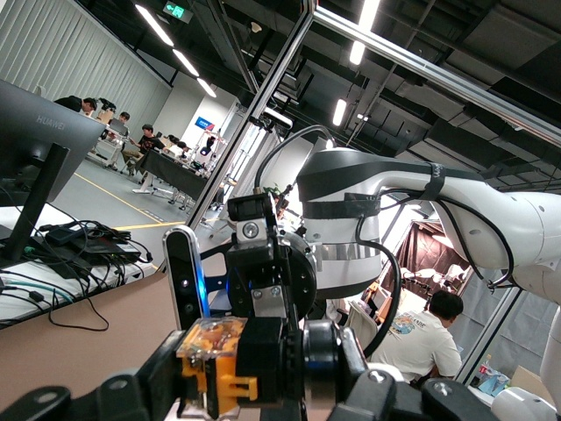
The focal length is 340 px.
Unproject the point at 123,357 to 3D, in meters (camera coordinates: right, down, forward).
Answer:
(-0.366, 0.328, 0.772)

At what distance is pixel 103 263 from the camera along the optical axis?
1.078 meters

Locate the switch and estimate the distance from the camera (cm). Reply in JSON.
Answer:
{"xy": [215, 360], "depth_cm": 13.1}

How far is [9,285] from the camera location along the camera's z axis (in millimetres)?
769

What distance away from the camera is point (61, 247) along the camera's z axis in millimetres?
1006

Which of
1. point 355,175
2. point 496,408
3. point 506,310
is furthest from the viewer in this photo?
point 506,310

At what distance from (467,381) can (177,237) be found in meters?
1.505

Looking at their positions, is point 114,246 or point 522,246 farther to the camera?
point 114,246

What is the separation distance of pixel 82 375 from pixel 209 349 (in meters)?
0.691

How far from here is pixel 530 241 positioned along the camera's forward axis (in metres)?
0.418

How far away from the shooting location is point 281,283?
0.720ft

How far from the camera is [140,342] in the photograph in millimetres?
859

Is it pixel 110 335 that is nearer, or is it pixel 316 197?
pixel 316 197

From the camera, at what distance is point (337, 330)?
0.489 ft

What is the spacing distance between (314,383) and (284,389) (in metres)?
0.012

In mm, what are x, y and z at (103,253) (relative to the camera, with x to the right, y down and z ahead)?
(-580, 125, 1092)

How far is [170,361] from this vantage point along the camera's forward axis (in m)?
0.132

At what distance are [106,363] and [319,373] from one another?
2.494 ft
